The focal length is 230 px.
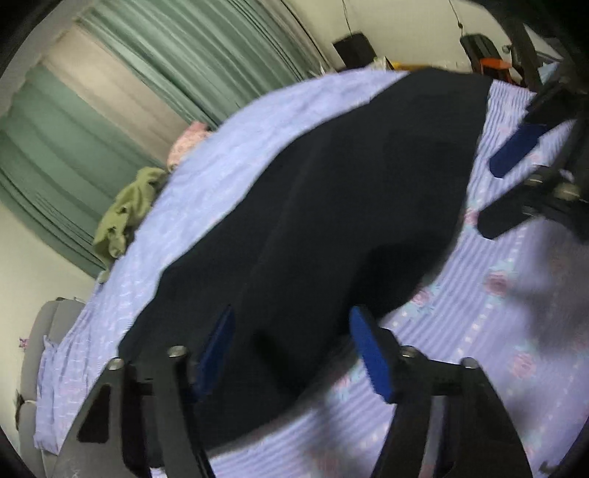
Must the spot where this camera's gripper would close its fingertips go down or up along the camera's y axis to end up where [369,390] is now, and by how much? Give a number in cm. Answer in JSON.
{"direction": "down", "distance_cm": 5.3}

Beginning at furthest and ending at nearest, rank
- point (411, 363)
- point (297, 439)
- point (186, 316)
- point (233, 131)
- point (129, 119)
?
point (129, 119) → point (233, 131) → point (186, 316) → point (297, 439) → point (411, 363)

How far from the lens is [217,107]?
1516 mm

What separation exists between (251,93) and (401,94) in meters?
1.80

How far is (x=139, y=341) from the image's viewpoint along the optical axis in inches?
10.04

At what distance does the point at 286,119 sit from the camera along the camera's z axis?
1.576 feet

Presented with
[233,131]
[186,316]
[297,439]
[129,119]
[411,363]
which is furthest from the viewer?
[129,119]

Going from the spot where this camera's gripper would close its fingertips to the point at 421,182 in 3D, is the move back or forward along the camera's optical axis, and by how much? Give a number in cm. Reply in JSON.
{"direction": "forward", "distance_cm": 3.0}

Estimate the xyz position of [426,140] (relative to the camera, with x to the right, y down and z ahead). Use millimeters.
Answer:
(140, -115, 186)

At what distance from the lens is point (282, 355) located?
0.13 metres

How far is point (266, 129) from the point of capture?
0.52 meters

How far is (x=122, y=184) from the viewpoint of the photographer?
1.49 metres

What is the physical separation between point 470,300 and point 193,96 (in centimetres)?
201.4

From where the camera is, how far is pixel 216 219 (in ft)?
1.12

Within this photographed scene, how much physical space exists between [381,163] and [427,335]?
0.497 ft

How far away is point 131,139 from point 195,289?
1895mm

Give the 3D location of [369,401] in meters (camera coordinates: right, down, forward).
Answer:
(0.047, 0.094, 0.112)

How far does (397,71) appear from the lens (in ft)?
1.23

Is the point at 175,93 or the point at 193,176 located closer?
the point at 193,176

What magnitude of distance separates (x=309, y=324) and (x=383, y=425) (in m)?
0.08

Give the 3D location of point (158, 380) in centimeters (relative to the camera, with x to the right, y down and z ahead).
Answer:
(-4.3, 4.2, 5.4)

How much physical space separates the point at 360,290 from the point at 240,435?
143 mm

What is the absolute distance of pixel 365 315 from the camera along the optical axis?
9.9 centimetres

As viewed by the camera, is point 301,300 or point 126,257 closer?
point 301,300

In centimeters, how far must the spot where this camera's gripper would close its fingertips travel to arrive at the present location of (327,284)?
2.8

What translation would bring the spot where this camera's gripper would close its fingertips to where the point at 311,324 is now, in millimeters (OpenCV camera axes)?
(12, 11, 4)
